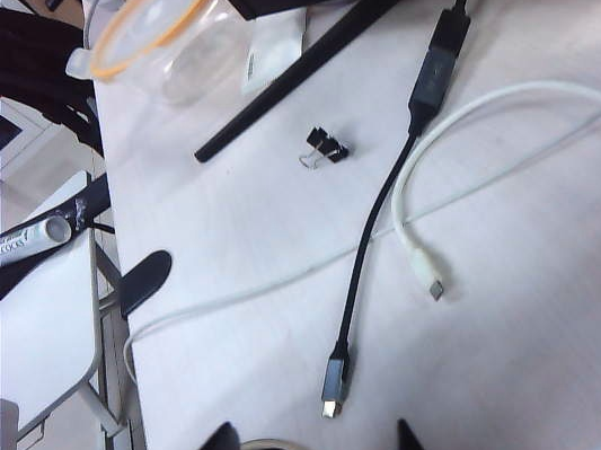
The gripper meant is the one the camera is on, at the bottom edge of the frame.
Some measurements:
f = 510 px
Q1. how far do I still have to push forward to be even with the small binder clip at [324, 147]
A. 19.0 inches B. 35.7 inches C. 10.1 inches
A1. C

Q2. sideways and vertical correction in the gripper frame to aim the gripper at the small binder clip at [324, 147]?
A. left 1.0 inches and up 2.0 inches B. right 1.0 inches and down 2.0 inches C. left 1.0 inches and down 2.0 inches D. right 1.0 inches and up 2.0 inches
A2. C

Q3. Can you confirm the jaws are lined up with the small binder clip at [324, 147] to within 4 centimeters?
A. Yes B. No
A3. B

